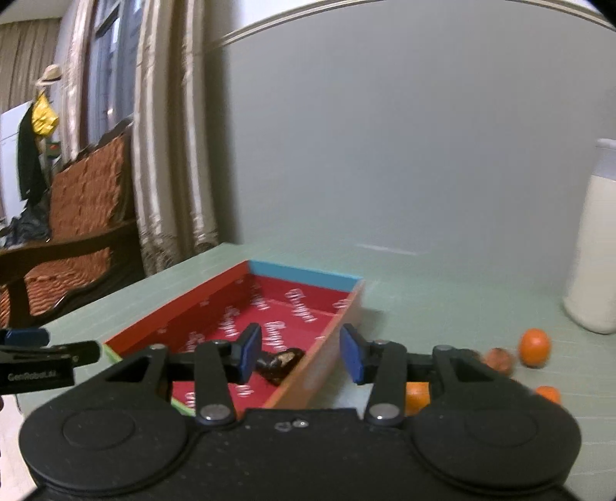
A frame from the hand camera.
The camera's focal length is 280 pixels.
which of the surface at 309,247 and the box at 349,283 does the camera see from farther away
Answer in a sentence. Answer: Of the surface at 309,247 and the box at 349,283, the camera is farther from the surface at 309,247.
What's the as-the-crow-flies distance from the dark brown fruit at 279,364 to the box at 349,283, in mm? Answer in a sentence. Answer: The dark brown fruit at 279,364 and the box at 349,283 are 139 millimeters apart.
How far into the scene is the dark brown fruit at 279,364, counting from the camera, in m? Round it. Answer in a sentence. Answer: Relative to the camera, the dark brown fruit at 279,364 sits at a depth of 0.23 meters.
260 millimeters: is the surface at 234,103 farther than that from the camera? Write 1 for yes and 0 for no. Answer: 1
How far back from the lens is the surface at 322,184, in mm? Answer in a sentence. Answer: Looking through the camera, the surface at 322,184 is about 557 millimeters away.
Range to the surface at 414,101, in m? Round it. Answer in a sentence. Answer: In this image, the depth of the surface at 414,101 is roughly 0.41 meters.
